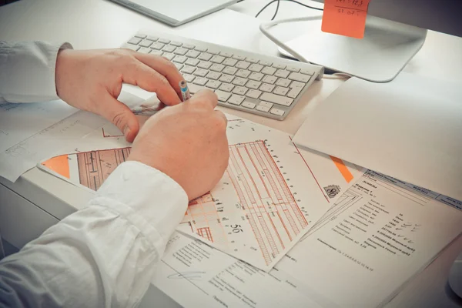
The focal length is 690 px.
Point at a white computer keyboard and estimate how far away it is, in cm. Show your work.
Location: (233, 73)
Endpoints: (127, 41), (302, 93)
Apparent size = √((302 - 127)² + (93 - 41)²) = 183 px
True size ≈ 24.8 cm
Depth = focal length · true size / apparent size = 690 · 24.8 / 183 = 93.5 cm
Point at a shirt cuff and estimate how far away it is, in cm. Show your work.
Location: (144, 198)
Endpoints: (106, 179), (182, 217)
Apparent size = √((182 - 106)² + (217 - 179)²) = 85 px
True size ≈ 8.9 cm
Depth = focal length · true size / apparent size = 690 · 8.9 / 85 = 72.2 cm
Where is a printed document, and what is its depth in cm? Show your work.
Location: (244, 190)
Endpoints: (43, 162), (332, 202)
Apparent size = √((332 - 43)² + (202 - 162)²) = 292 px
True size ≈ 32.7 cm
Depth = focal length · true size / apparent size = 690 · 32.7 / 292 = 77.3 cm
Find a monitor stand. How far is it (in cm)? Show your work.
Location: (363, 51)
Endpoints: (279, 48), (420, 48)
Apparent size = 420 - 279 = 141 px
True size ≈ 20.3 cm
Depth = focal length · true size / apparent size = 690 · 20.3 / 141 = 99.3 cm
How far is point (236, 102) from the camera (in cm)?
89.1
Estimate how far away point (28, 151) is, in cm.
80.7
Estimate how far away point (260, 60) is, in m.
0.957
